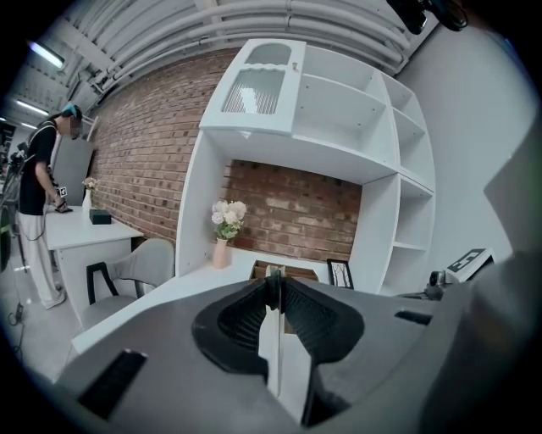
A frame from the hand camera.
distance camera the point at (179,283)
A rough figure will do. Approximately 331 millimetres
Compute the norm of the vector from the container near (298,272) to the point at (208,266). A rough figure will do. Approximately 375 millimetres
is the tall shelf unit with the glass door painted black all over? no, the shelf unit is white, not black.
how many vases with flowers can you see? there are two vases with flowers.
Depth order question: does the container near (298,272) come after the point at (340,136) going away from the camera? No
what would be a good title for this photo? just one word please workspace
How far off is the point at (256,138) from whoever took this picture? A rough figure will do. Approximately 377 millimetres
